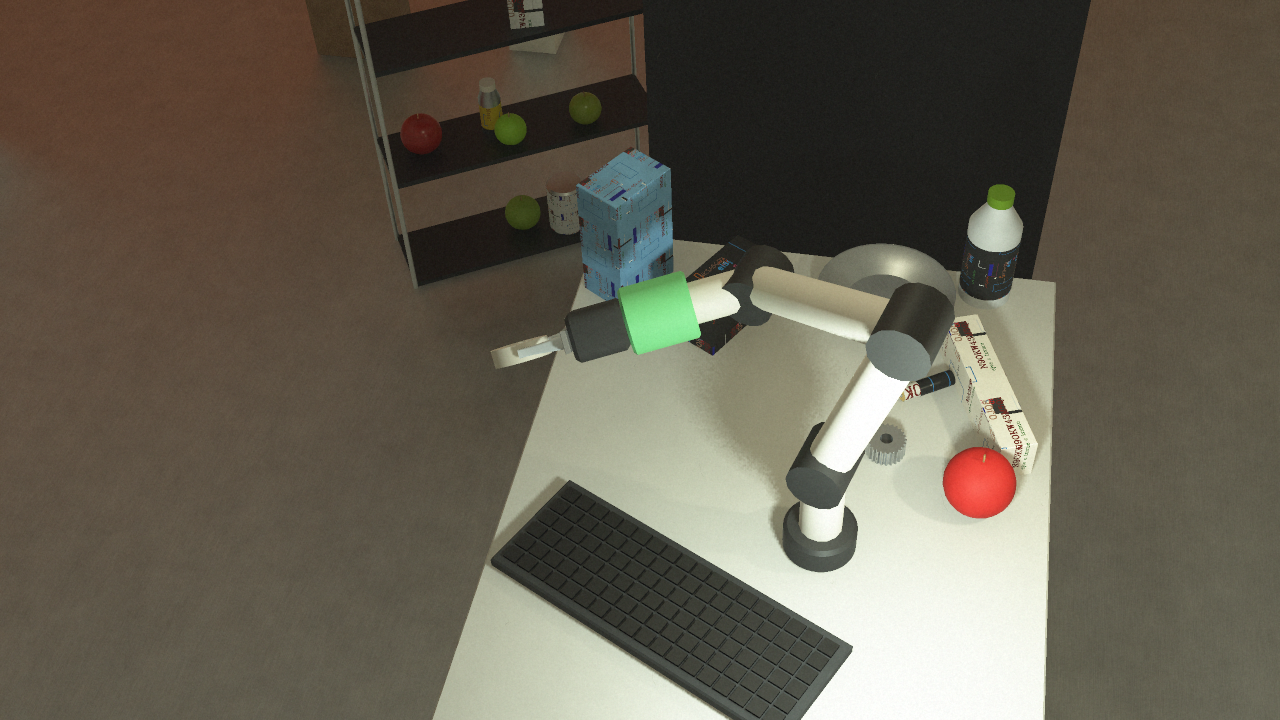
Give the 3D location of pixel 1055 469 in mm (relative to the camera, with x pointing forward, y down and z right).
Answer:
(2537, 188, 713)

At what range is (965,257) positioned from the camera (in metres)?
1.745

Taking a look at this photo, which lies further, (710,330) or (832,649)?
(710,330)

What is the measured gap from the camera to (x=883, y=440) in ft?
5.337

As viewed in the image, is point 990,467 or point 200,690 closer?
point 990,467

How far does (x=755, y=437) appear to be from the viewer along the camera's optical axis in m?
1.648

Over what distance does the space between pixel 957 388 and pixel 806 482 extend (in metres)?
0.331

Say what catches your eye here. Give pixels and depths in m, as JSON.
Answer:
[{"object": "keyboard", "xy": [672, 608], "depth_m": 1.477}, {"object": "box", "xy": [625, 223], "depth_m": 1.703}]

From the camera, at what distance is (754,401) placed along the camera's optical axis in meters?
1.685

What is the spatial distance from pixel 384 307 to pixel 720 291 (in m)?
1.470

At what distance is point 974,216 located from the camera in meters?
1.711

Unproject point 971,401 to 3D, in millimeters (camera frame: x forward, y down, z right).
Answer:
(1635, 46, 367)

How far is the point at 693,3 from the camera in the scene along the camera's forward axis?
2038mm

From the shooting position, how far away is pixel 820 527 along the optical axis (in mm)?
1487

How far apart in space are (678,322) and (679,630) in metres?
0.311

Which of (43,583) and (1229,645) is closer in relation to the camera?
(1229,645)

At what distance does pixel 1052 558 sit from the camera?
7.910ft

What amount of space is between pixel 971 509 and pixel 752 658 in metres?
0.284
